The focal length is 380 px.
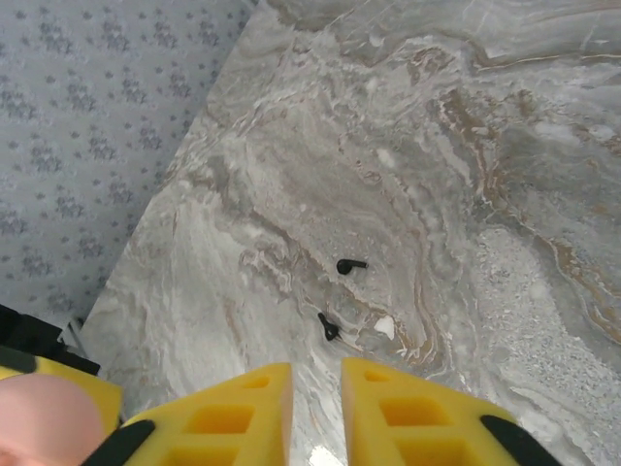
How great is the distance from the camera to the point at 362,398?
0.07m

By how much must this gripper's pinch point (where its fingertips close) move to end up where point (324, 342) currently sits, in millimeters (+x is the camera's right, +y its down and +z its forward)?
(11, 73, 282)

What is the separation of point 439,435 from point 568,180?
12.07 inches

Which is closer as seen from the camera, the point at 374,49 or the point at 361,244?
the point at 361,244

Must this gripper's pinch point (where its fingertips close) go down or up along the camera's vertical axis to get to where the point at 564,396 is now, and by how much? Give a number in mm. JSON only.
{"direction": "down", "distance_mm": 75}

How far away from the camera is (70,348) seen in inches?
26.42

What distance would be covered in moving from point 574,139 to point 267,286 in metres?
0.33

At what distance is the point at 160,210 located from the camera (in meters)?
0.65

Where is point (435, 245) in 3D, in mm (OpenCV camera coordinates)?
(111, 11, 342)

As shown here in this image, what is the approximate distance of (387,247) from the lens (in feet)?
1.22

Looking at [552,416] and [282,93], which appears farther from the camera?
[282,93]

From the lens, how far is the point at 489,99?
35.8cm

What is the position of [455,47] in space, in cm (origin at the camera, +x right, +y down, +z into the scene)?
(15.3, -19.8, 40.2)

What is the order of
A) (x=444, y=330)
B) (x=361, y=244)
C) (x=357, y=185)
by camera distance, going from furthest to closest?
(x=357, y=185), (x=361, y=244), (x=444, y=330)

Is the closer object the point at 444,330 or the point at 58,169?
the point at 444,330

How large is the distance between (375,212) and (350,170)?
67 millimetres

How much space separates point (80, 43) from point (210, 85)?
0.744 feet

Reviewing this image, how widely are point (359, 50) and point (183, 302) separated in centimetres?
41.4

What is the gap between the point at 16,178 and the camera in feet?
1.92

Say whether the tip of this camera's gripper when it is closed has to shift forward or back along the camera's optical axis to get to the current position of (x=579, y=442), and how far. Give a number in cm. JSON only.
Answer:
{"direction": "forward", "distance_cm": 14.7}

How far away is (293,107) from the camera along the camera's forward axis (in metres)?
0.53

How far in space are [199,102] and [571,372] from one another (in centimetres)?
72.1

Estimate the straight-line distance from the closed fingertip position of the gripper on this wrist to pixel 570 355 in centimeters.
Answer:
24.6

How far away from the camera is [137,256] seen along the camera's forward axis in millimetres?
647

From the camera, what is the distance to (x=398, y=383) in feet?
0.25

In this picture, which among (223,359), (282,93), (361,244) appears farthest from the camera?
(282,93)

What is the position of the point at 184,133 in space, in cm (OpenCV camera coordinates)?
(-25.1, -19.5, 74.5)
